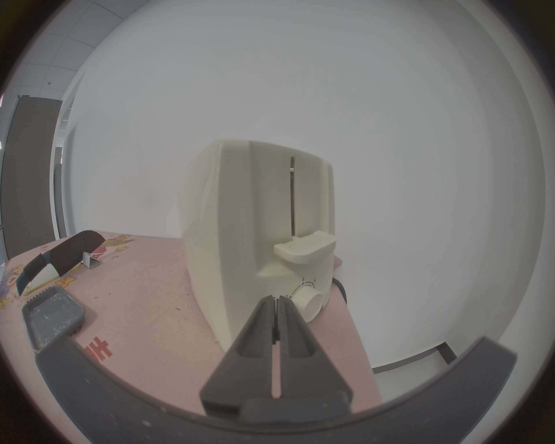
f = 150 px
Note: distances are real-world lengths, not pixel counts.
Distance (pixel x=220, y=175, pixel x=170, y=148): 45.7 cm
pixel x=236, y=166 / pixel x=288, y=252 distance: 5.7 cm
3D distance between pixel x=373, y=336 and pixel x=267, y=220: 52.9 cm
